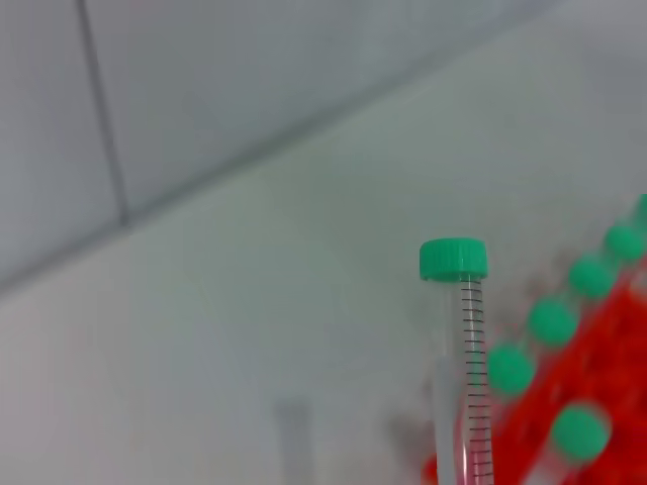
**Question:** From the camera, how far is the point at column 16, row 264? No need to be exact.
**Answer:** 42 cm

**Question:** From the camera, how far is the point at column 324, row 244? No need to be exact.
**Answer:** 48 cm

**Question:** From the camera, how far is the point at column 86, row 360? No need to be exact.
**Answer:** 40 cm

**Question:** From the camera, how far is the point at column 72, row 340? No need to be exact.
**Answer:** 40 cm

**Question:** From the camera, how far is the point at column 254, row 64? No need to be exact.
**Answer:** 45 cm

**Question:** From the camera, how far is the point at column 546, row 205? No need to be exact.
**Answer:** 53 cm

